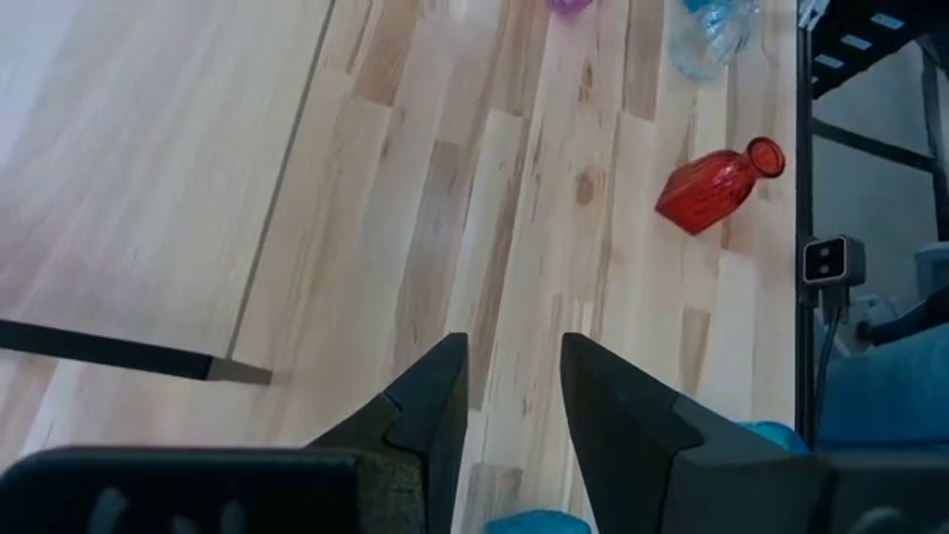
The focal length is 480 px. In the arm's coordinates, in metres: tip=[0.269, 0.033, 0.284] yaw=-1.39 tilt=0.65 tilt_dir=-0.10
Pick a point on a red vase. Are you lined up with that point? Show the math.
Red vase: at (709, 184)
Spot straight below the gripper: (414, 391)
Gap right in the image ≈ 0.255 m
Gap up in the image ≈ 0.183 m
Image right, in the arm's axes = (cos(yaw), sin(yaw)) = (cos(-1.39), sin(-1.39)) = (0.180, -0.984)
Image up, in the arm's axes = (-sin(yaw), cos(yaw)) = (0.984, 0.180)
Move = gap right × image right + gap up × image up = 0.255 × (0.180, -0.984) + 0.183 × (0.984, 0.180) = (0.226, -0.218) m
New position = tip + move = (0.269, 0.033) + (0.226, -0.218) = (0.495, -0.185) m
Distance to move = √(0.226² + (-0.218)²) = 0.314 m
Lined up (within 0.02 m)? 0.314 ≥ 0.02, so no
